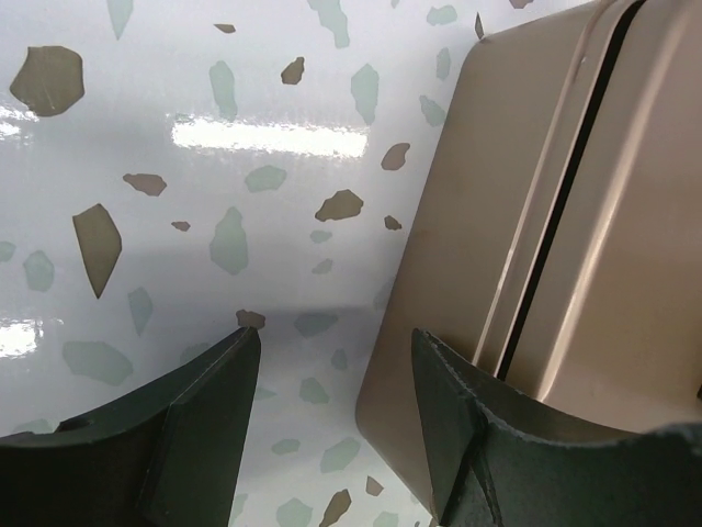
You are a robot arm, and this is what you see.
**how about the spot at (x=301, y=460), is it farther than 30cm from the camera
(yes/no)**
no

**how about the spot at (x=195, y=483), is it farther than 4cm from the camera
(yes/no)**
yes

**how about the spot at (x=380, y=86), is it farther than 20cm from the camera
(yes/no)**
no

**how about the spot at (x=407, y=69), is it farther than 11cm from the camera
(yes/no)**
yes

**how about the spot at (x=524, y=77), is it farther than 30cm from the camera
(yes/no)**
no

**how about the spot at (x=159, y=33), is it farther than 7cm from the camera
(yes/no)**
yes

